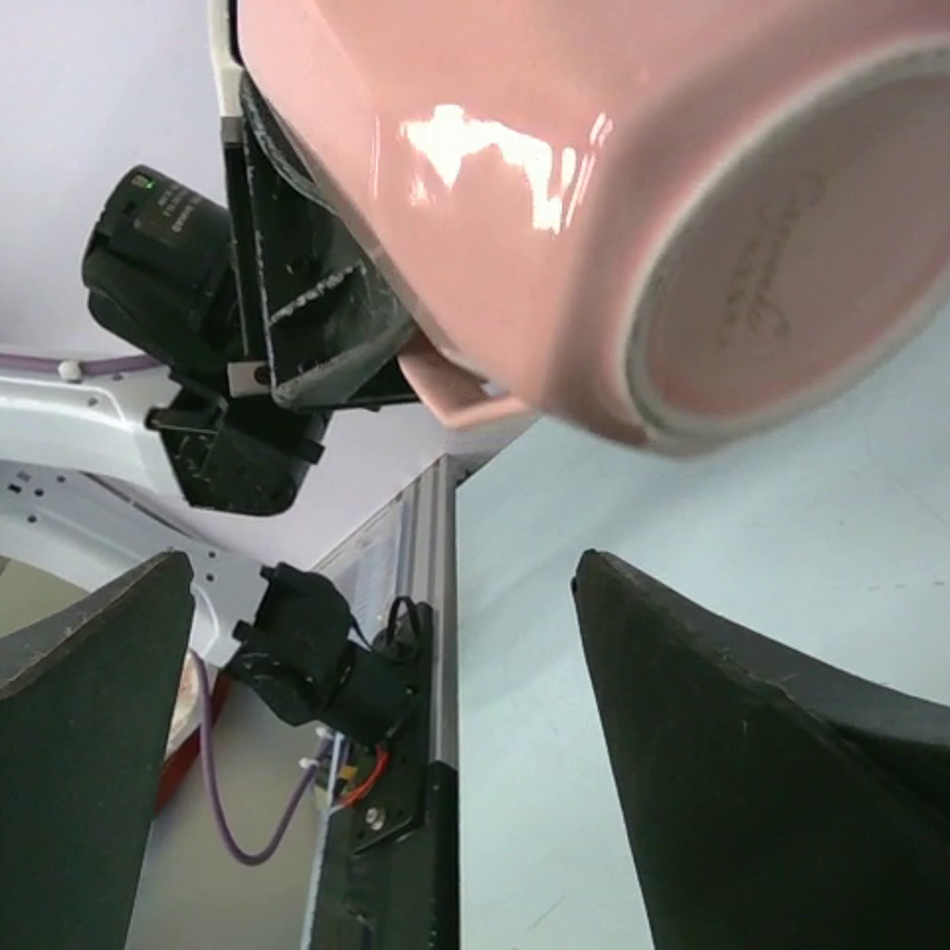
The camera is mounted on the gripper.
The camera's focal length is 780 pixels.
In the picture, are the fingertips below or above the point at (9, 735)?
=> above
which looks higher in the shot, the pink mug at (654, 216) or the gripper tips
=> the pink mug at (654, 216)
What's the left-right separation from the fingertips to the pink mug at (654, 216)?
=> right by 0.026 metres
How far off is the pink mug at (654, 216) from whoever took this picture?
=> 0.072 metres
